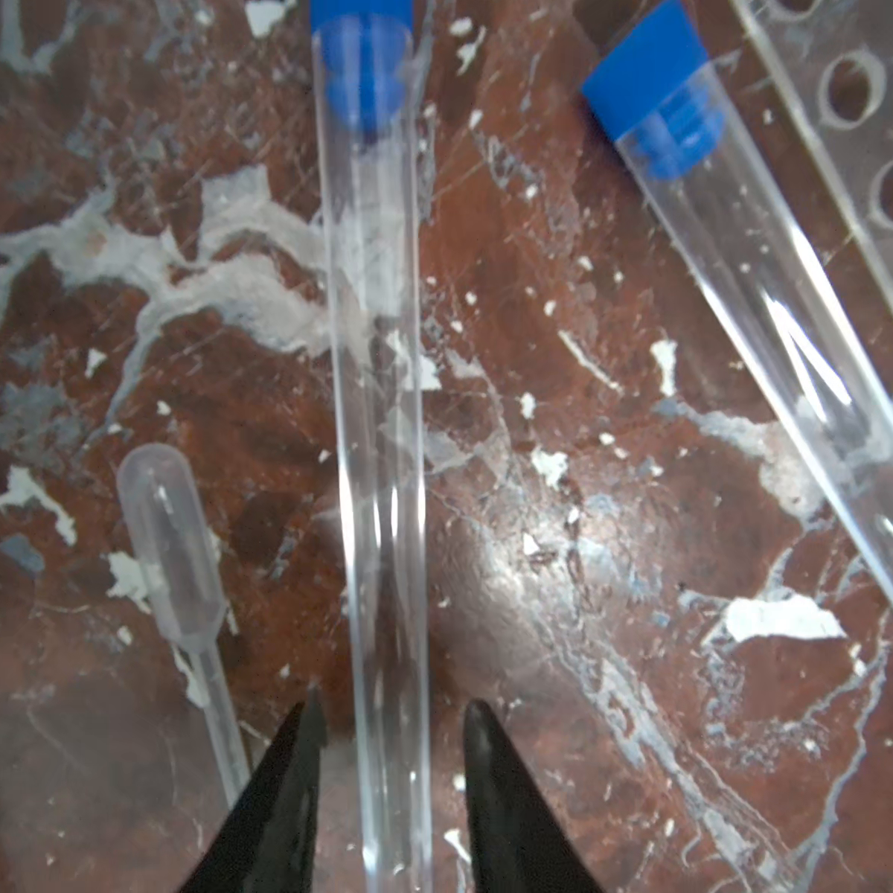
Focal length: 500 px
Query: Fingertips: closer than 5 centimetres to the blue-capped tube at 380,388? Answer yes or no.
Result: no
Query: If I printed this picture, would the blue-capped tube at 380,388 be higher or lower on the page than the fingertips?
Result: higher
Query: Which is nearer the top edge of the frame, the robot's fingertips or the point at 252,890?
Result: the robot's fingertips
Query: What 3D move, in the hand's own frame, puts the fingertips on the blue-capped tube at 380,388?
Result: left 0.1 centimetres, up 5.5 centimetres, forward 2.6 centimetres
